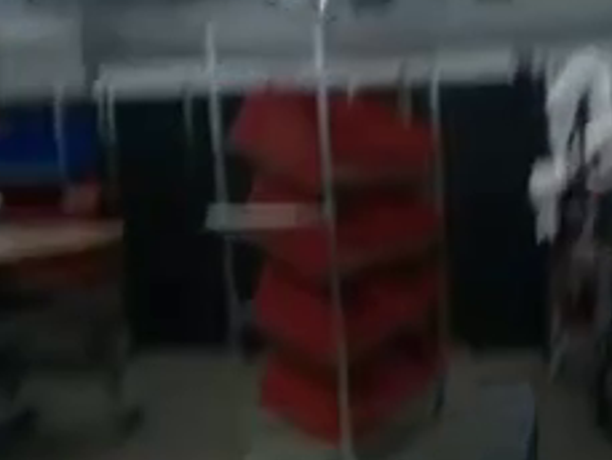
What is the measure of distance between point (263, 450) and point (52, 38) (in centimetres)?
339.0

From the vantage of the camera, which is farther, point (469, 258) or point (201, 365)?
point (201, 365)

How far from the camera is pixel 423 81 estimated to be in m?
4.807

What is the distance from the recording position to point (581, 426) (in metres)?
3.564

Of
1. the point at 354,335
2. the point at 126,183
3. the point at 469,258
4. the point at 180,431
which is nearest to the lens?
the point at 354,335

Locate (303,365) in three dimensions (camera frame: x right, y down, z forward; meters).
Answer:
(0.002, 0.504, 3.312)

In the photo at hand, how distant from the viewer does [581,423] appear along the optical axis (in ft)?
11.810

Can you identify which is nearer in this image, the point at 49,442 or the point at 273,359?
the point at 273,359

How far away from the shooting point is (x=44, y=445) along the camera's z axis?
421.7cm

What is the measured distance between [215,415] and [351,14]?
2.621 m

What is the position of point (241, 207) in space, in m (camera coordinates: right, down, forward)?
(-0.221, -0.084, 3.447)

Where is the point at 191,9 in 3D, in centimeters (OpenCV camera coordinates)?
(-65.1, -133.4, 564.2)

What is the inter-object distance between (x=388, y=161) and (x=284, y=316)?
81.1 cm

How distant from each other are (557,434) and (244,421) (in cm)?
138.5

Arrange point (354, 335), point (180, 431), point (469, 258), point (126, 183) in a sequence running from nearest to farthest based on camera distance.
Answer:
point (354, 335)
point (180, 431)
point (469, 258)
point (126, 183)

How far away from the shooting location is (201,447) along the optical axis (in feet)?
12.851

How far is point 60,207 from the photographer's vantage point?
17.364ft

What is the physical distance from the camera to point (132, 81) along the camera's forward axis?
17.099 ft

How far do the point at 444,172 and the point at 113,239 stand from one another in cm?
169.5

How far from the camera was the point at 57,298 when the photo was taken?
4263 millimetres

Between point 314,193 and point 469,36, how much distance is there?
2.594 metres

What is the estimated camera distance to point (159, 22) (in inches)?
224.77
